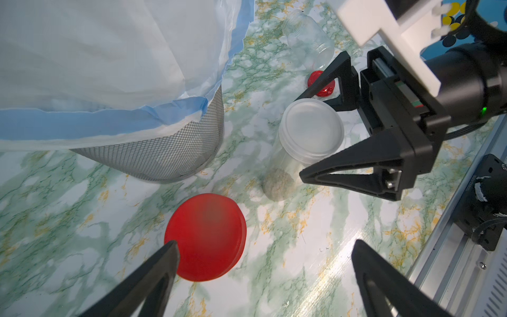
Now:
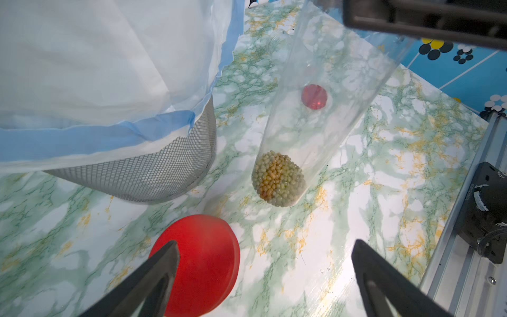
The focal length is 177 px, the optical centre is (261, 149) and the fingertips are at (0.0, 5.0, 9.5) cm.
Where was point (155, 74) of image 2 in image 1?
[173, 63]
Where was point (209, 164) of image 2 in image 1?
[217, 148]
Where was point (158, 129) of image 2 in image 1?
[173, 114]
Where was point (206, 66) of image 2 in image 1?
[217, 54]
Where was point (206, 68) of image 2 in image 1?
[217, 55]
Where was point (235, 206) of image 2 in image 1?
[241, 188]
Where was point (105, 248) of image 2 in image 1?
[123, 221]
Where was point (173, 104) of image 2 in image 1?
[186, 91]
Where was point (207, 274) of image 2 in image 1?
[217, 246]
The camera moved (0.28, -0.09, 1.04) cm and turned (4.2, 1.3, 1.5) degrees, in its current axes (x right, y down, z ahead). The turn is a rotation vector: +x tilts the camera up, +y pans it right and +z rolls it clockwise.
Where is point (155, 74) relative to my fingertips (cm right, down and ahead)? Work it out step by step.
Match in image 1: (173, 63)
Lens distortion: small
Corrected for the turn = (173, 63) rotated by (-4.2, -1.3, -1.5) degrees = (169, 80)
Parallax in x = 169 - 155 = 14 px
Pixels from centre = 169 - 261 = -92 px
Depth = (focal length * move right - pixels from centre * move ahead) / parallax = (177 * 0.28 - (-92) * 1.04) / 14 = (49.56 - (-95.68)) / 14 = 145.24 / 14 = 10.4 cm
Right of the camera: about -6.3 cm
Down from the camera: about -4.1 cm
From the fingertips = (right, down, depth) - fingertips = (-6.3, -4.1, 10.4) - (0.0, 5.0, 9.5) = (-6.3, -9.1, 0.9) cm
If I closed now, would that point be between the fingertips? no
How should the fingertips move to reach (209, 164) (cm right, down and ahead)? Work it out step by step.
Match in image 1: (217, 148)
Lens distortion: small
Corrected for the turn = (217, 148) rotated by (-4.2, -1.3, -1.5) degrees = (213, 162)
Parallax in x = 213 - 209 = 4 px, too small to triangulate
Depth by eye: about 30.1 cm
Right of the camera = (x - centre x) * depth / focal length = (209 - 261) * 30.1 / 177 = -8.8 cm
Down from the camera = (y - centre y) * depth / focal length = (164 - 149) * 30.1 / 177 = 2.6 cm
From the fingertips = (right, down, depth) - fingertips = (-8.8, 2.6, 30.1) - (0.0, 5.0, 9.5) = (-8.8, -2.4, 20.6) cm
If I closed now, would that point be between the fingertips? no
